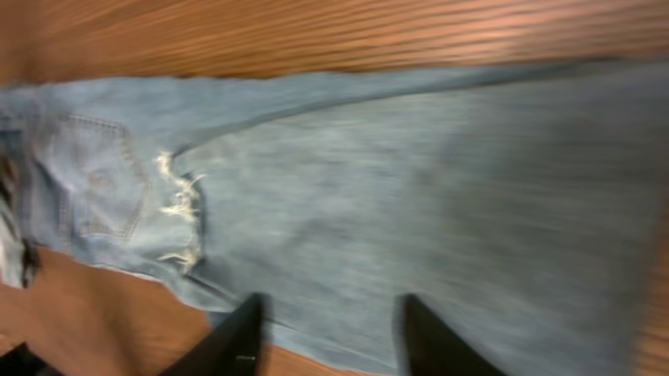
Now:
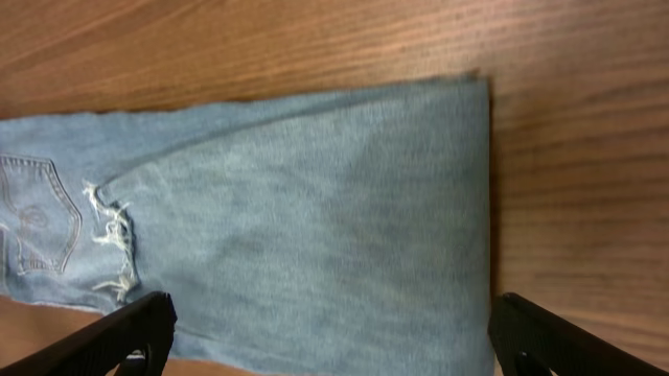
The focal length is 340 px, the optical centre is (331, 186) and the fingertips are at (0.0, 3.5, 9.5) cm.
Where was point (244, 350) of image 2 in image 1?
[318, 340]
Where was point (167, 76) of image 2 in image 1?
[259, 41]
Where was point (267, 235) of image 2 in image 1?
[357, 222]
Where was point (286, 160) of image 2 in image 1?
[396, 141]
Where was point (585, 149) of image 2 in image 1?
out of view
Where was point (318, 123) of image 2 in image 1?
[441, 102]
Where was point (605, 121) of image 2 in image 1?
out of view
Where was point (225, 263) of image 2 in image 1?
[304, 248]
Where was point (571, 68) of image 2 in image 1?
out of view
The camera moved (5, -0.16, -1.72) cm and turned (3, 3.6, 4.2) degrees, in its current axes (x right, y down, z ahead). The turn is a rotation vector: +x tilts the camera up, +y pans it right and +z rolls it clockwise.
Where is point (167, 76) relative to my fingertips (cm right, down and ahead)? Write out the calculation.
In image 1: (259, 41)
Lens distortion: small
Without the rotation = (259, 41) rotated by (-3, -3.6, -4.2) degrees = (228, 66)
Shift in x = 228 − 167 = 61 px
Pixels from centre = 228 − 331 = -103 px
Depth = (focal length × move right − pixels from centre × move ahead) / shift = (340 × 5 − (-103) × (-1.72)) / 61 = (1700 − 177.16) / 61 = 1522.84 / 61 = 25.0 cm
Right of the camera = (x − centre x) × depth / focal length = (167 − 331) × 25.0 / 340 = -12.1 cm
Down from the camera = (y − centre y) × depth / focal length = (76 − 186) × 25.0 / 340 = -8.1 cm
From the fingertips = (right, down, depth) − fingertips = (-12.1, -8.1, 25.0) − (0.0, 3.5, 9.5) = (-12.1, -11.6, 15.5) cm
Between the fingers? no
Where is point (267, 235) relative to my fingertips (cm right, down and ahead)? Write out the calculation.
In image 1: (357, 222)
Lens distortion: small
Without the rotation = (357, 222) rotated by (-3, -3.6, -4.2) degrees = (339, 239)
Shift in x = 339 − 267 = 72 px
Pixels from centre = 339 − 331 = 8 px
Depth = (focal length × move right − pixels from centre × move ahead) / shift = (340 × 5 − 8 × (-1.72)) / 72 = (1700 − (-13.76)) / 72 = 1713.76 / 72 = 23.8 cm
Right of the camera = (x − centre x) × depth / focal length = (267 − 331) × 23.8 / 340 = -4.5 cm
Down from the camera = (y − centre y) × depth / focal length = (235 − 186) × 23.8 / 340 = 3.4 cm
From the fingertips = (right, down, depth) − fingertips = (-4.5, 3.4, 23.8) − (0.0, 3.5, 9.5) = (-4.5, -0.1, 14.3) cm
Between the fingers? no
